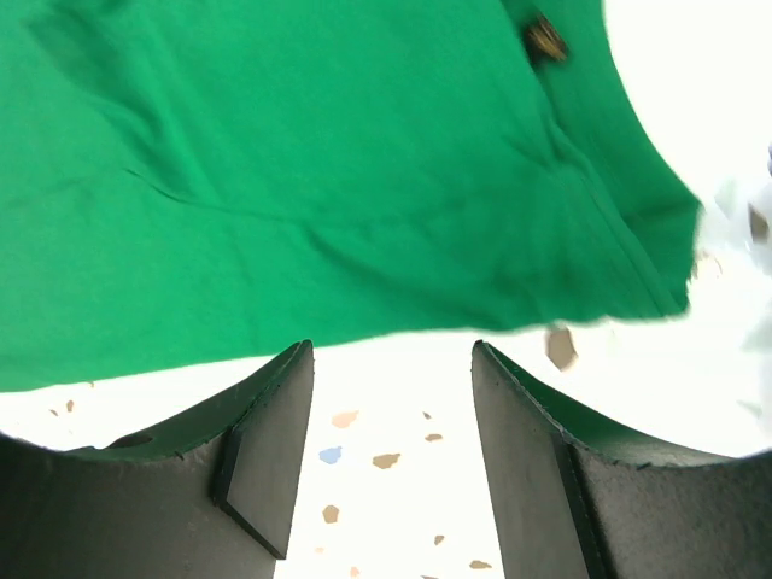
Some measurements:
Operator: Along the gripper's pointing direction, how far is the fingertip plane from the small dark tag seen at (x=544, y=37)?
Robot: 92 mm in the pointing direction.
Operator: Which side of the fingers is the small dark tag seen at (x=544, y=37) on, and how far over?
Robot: It comes to 53 mm right.
